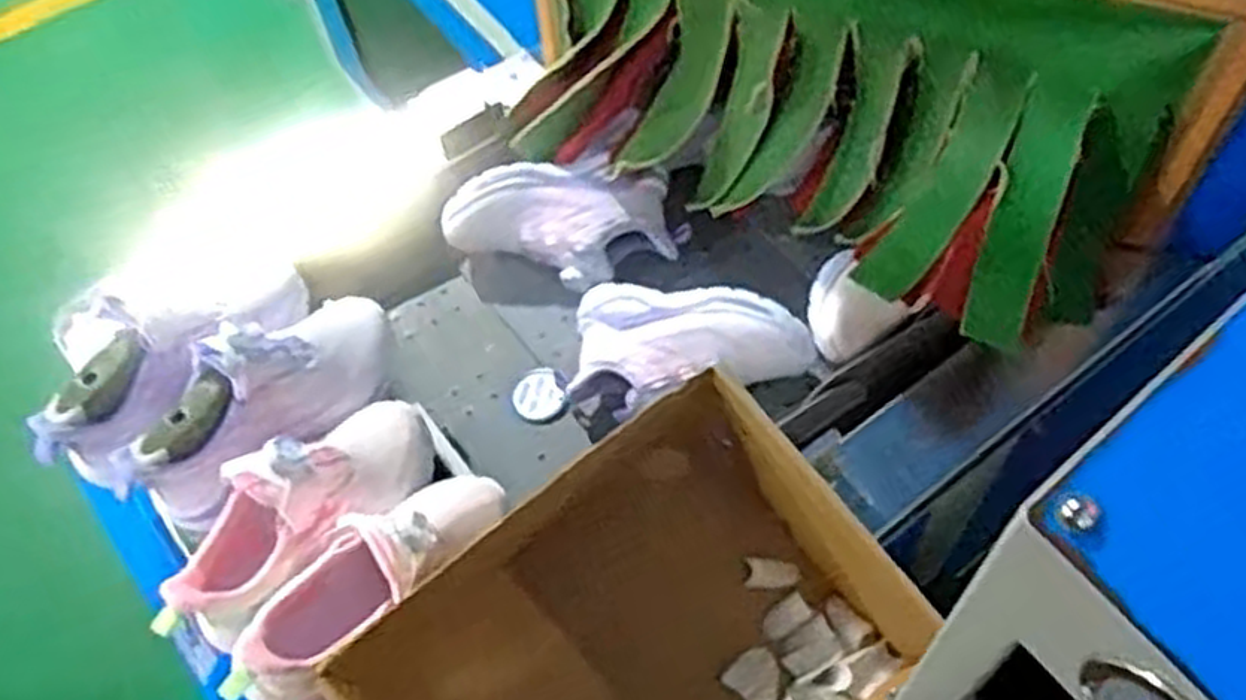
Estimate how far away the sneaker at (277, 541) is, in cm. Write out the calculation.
Edge pixels: (151, 626), (417, 406)
Actual span parallel to the image plane ≈ 24.1 cm
Apparent span = √((417 - 151)² + (626 - 406)²) = 345 px
Focal length ≈ 1060 px
Distance = focal length · actual span / apparent span = 1060 · 24.1 / 345 = 74.0 cm
